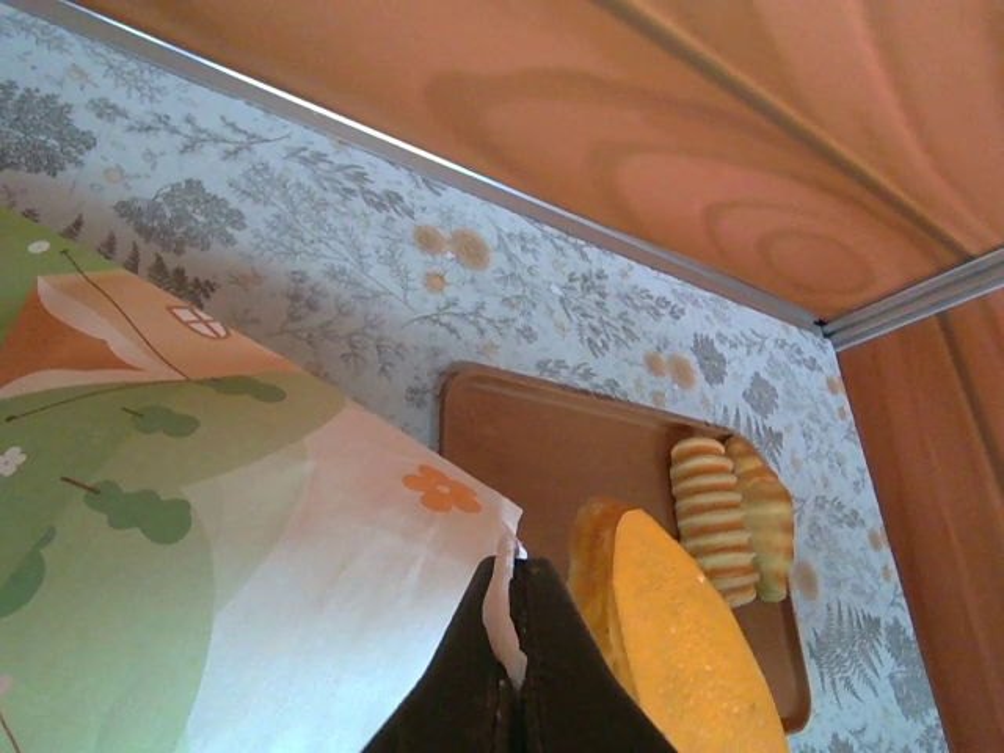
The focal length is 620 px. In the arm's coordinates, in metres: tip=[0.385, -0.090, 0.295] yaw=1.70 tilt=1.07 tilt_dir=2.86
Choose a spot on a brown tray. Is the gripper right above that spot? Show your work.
Brown tray: pixel (552, 446)
Where the gripper would land: (230, 646)
Offset right in the image ≈ 0.240 m
Offset up in the image ≈ 0.161 m
Image right, in the arm's axes = (cos(yaw), sin(yaw)) = (cos(1.70), sin(1.70)) = (-0.129, 0.992)
Image up, in the arm's axes = (-sin(yaw), cos(yaw)) = (-0.992, -0.129)
Move = offset right × image right + offset up × image up = 0.240 × (-0.129, 0.992) + 0.161 × (-0.992, -0.129) = (-0.191, 0.217) m
Target = tip + move = (0.385, -0.090) + (-0.191, 0.217) = (0.194, 0.127) m
Distance to move = √((-0.191)² + 0.217²) = 0.289 m
Lined up (within 0.02 m)? 0.289 ≥ 0.02, so no
